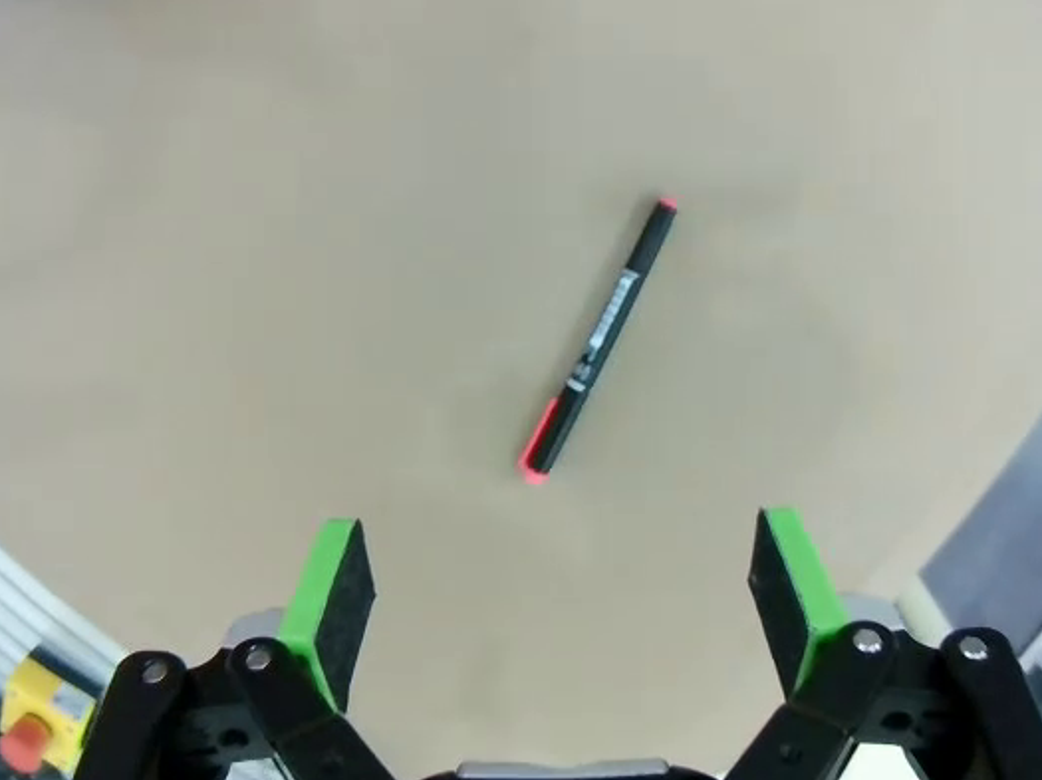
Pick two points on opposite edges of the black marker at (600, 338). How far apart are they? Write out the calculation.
Real size ≈ 13.5 cm
Endpoints: (527, 479), (672, 201)
Apparent size = sqrt((672 - 527)^2 + (479 - 201)^2) = 314 px
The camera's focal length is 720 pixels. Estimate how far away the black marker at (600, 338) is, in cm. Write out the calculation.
Distance from the camera = focal length * real size / apparent size = 720 * 13.5 / 314 = 31.0 cm
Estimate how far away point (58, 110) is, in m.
0.269
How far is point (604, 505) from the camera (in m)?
0.327
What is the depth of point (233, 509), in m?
0.315
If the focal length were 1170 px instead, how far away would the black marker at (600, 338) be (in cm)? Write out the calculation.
Distance from the camera = focal length * real size / apparent size = 1170 * 13.5 / 314 = 50.3 cm
